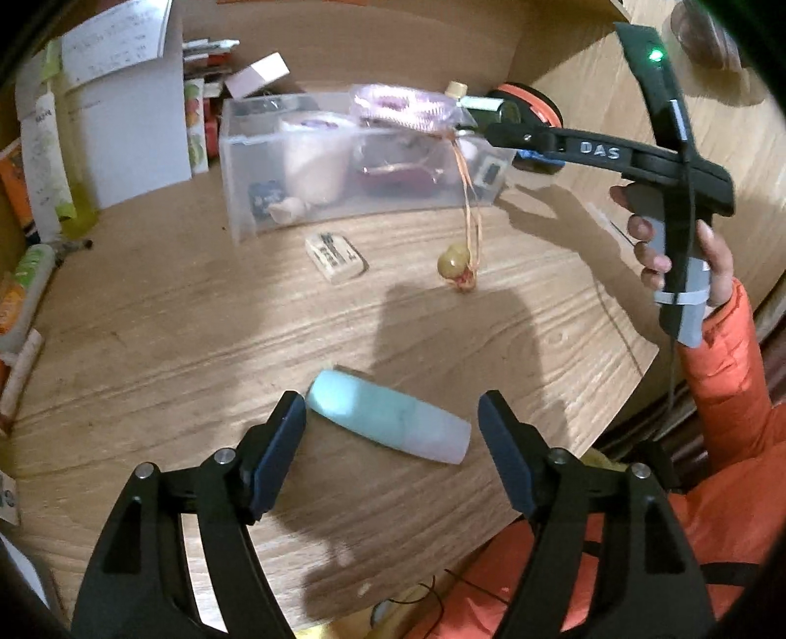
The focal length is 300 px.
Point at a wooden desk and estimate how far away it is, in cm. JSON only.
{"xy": [162, 334], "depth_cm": 13.3}
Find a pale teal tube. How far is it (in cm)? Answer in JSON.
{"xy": [388, 418], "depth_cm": 11.6}
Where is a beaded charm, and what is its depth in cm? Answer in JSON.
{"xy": [457, 268], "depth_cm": 19.1}
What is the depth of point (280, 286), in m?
0.171
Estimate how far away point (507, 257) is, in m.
0.234
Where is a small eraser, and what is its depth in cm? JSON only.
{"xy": [337, 253], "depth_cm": 18.2}
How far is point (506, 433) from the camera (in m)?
0.084
